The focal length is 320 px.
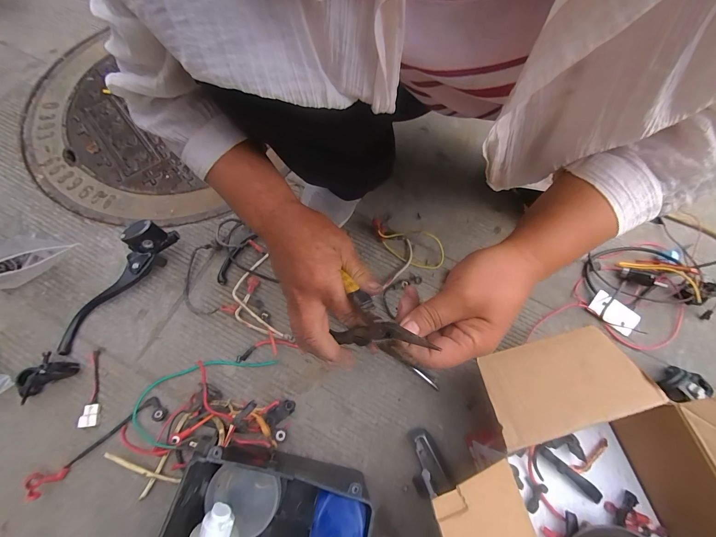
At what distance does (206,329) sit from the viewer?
0.50 metres

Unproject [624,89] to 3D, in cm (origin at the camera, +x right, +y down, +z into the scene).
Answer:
(15.1, -10.1, 17.9)

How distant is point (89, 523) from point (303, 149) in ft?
1.95

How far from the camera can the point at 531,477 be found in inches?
16.54

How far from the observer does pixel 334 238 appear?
0.28 m

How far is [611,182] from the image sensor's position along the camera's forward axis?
23.1 centimetres

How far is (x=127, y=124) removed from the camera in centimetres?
65.2

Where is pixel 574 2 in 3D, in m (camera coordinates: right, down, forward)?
(0.090, -0.111, 0.131)

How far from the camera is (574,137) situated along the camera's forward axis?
0.725ft

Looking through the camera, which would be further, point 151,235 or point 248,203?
point 151,235

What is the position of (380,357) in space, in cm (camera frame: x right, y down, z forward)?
(3.5, 13.7, 48.9)

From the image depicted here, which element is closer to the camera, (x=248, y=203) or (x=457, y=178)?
(x=248, y=203)

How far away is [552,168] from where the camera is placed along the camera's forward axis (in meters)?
0.27

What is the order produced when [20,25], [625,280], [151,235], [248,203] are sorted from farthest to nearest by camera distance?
[20,25], [625,280], [151,235], [248,203]

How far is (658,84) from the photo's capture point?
16.8 centimetres

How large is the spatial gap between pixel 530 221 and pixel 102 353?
1.948 feet

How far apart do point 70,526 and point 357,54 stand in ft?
2.07

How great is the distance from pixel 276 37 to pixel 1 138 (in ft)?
2.74

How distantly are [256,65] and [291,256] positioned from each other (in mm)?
146

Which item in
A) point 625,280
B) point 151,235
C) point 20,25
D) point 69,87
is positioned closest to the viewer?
point 151,235

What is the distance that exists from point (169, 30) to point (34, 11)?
1.09 meters

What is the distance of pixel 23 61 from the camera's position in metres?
0.71

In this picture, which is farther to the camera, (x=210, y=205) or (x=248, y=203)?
(x=210, y=205)
